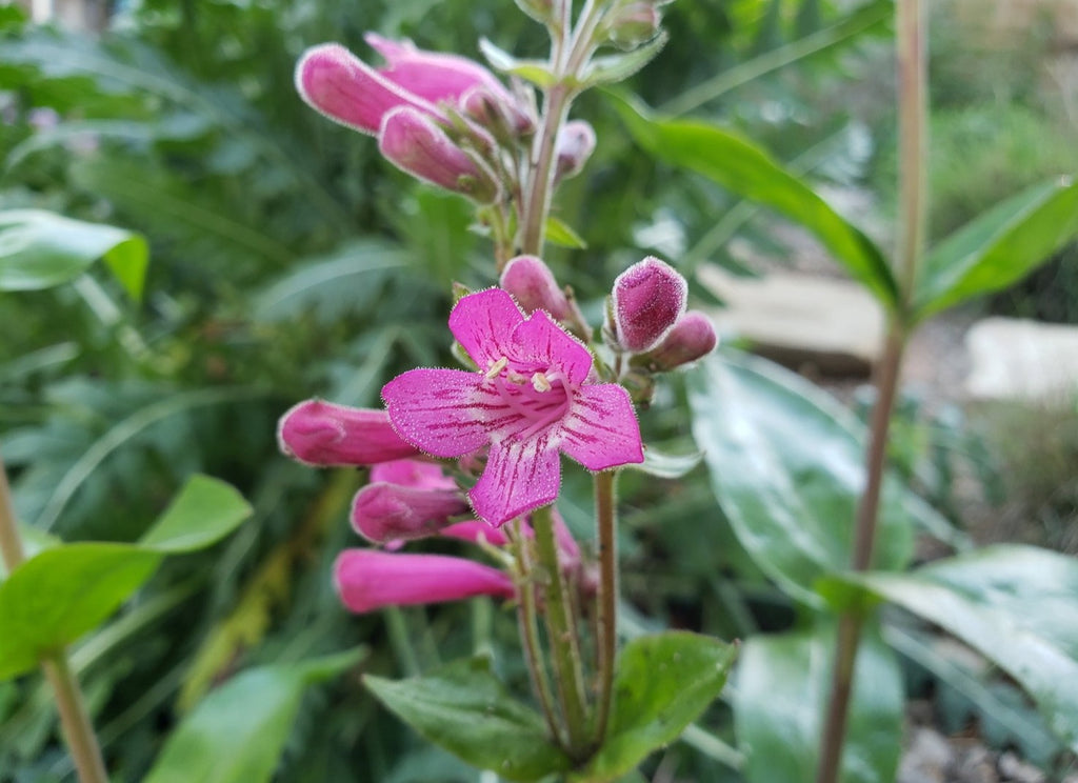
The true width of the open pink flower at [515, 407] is 2.8 cm.
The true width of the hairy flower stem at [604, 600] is 0.2 cm.
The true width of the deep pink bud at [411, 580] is 0.7 cm.
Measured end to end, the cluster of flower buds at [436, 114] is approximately 3.9 cm.
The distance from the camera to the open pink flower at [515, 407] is 14.2 cm.
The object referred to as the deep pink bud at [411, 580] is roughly 2.6 cm long.
